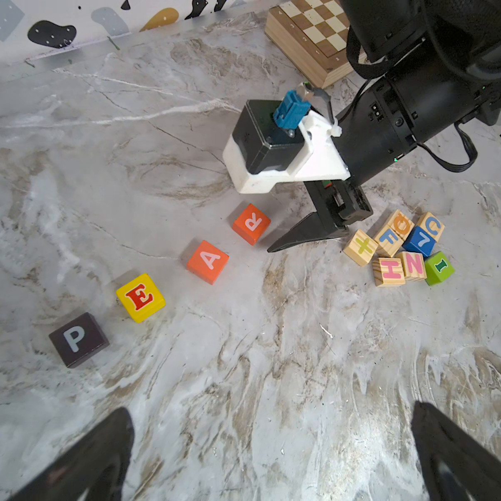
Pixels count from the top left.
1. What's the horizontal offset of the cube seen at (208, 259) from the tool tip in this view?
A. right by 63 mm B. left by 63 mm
B. left by 63 mm
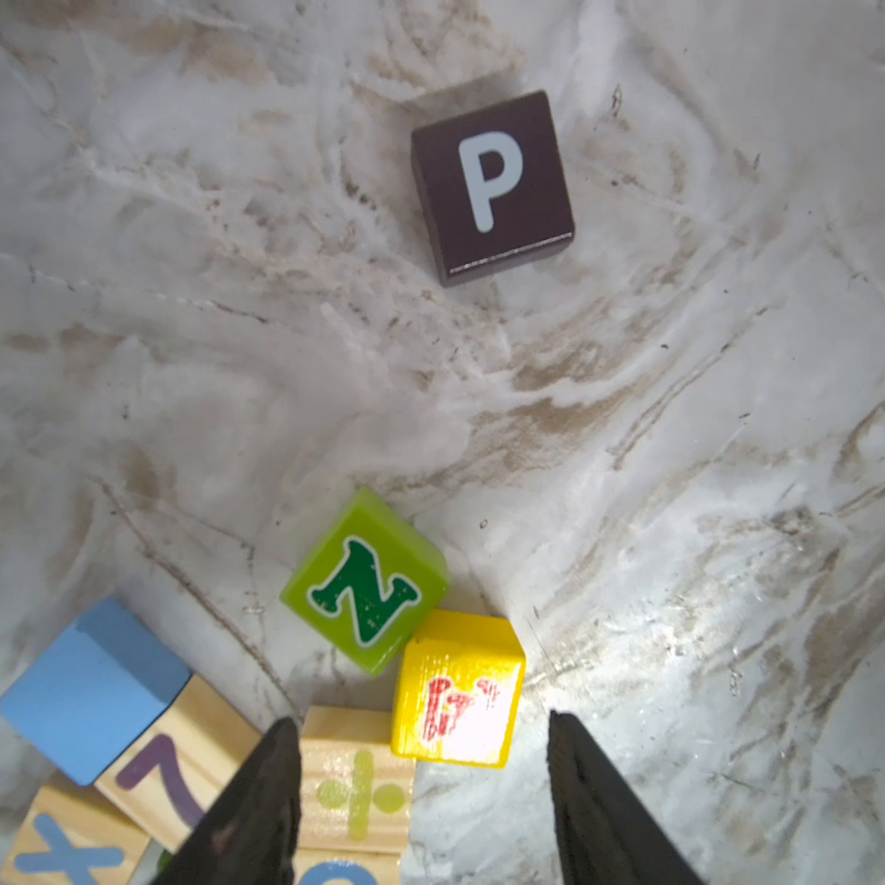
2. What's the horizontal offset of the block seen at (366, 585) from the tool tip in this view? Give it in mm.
Left by 14 mm.
